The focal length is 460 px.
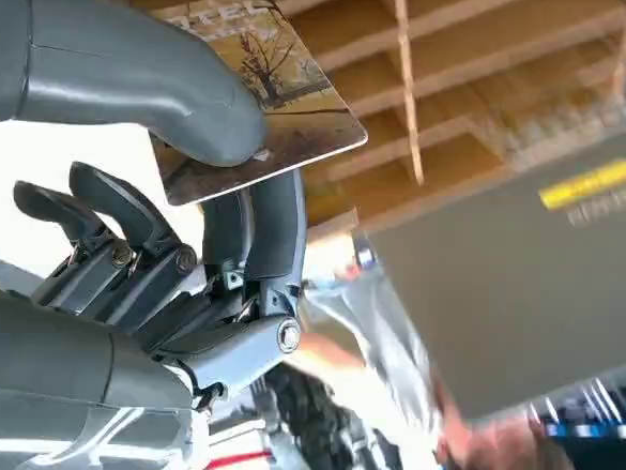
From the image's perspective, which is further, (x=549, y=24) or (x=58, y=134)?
(x=58, y=134)

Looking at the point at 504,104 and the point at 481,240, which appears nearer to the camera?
the point at 504,104

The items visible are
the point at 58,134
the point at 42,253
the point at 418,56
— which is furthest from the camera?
the point at 42,253

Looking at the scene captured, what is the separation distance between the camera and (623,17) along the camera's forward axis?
21.5cm

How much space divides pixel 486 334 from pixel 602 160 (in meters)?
0.192

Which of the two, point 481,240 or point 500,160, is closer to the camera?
point 500,160

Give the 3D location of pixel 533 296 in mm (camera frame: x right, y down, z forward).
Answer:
(157, 44, 352)

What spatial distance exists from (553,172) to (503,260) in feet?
0.334

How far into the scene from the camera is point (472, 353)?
13.25 inches

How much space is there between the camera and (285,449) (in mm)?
1873

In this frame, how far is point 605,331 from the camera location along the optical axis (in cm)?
32.5

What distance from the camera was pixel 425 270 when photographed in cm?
38.7

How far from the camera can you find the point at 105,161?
1.071 ft

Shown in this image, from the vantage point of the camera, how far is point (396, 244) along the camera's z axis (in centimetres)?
41.1

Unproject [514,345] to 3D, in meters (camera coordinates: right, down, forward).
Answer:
(0.136, 0.075, 0.334)

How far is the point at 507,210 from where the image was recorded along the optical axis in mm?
405

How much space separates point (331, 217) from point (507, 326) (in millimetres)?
192

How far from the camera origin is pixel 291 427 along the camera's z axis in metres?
1.971

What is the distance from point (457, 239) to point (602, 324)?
0.115m

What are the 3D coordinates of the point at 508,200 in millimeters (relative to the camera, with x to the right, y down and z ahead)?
(163, -29, 411)

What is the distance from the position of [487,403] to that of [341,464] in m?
1.929

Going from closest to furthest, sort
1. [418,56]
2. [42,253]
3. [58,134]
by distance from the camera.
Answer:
1. [418,56]
2. [58,134]
3. [42,253]
